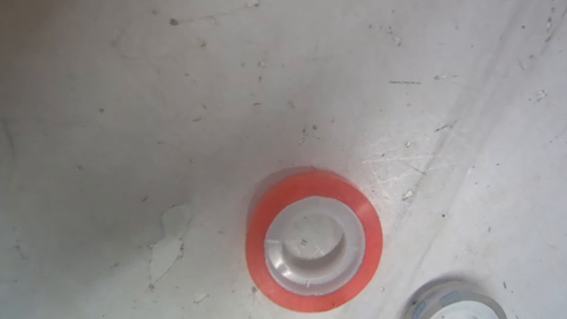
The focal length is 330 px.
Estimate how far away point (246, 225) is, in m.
0.13
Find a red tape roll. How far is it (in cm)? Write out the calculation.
Pixel: (318, 183)
Edges: (314, 171), (314, 312)
Size in pixels = 312 - 171 = 141 px
Real size: about 5.5 cm
Depth = focal length * real size / size in pixels = 330 * 5.5 / 141 = 12.9 cm
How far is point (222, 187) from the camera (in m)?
0.13
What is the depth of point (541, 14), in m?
0.12
